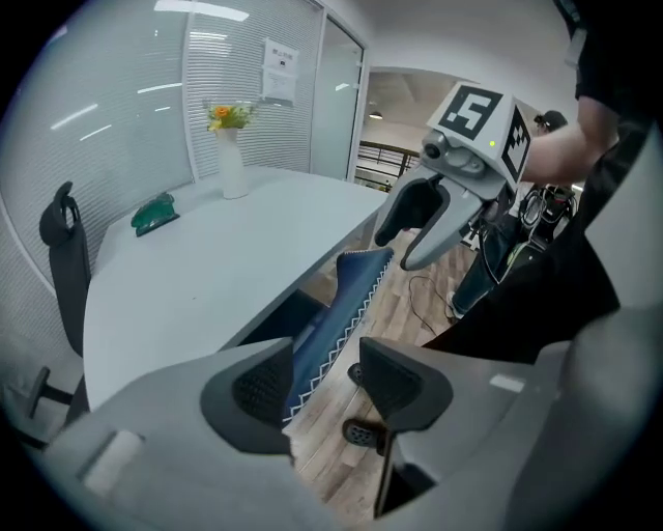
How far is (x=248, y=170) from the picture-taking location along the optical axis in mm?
838

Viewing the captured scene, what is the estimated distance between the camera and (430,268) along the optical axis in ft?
4.745

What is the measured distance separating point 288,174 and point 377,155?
6.845 ft

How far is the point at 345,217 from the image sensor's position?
423mm

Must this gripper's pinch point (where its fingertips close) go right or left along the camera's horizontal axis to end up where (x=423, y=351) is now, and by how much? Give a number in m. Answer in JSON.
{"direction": "right", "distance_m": 0.035}

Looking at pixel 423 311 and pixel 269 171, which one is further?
pixel 423 311

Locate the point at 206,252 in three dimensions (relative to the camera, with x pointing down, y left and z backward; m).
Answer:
(-0.021, 0.256, -0.273)

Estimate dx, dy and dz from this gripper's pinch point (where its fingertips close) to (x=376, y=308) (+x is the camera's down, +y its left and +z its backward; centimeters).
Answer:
(27.8, -32.5, -96.3)

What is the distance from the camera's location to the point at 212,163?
0.739 metres

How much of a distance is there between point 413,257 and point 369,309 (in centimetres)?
100.0

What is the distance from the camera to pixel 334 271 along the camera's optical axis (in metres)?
1.312

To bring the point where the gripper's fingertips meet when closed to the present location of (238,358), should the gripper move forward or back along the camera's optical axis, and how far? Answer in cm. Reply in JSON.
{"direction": "back", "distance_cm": 5.0}

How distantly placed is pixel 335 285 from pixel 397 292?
0.508 metres

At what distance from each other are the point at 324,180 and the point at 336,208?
0.335m

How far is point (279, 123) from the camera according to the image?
0.963 metres

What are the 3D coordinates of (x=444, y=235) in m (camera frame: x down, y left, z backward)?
(-0.025, -0.106, -0.124)

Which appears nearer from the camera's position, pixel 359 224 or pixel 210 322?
pixel 210 322

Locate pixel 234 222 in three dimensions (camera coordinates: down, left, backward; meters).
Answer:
(-0.105, 0.249, -0.362)

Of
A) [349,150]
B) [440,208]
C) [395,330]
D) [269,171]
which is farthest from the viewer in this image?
[349,150]

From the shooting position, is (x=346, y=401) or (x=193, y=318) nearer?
(x=193, y=318)

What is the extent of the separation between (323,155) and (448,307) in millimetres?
2047

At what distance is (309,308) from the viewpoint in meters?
0.537

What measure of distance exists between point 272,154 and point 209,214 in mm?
1007

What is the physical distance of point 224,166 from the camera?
405 mm

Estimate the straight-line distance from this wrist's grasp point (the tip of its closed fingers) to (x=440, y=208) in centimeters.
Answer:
14.8

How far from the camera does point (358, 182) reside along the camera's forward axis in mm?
2539

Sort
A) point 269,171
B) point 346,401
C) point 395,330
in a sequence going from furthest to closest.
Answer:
point 395,330 > point 269,171 > point 346,401
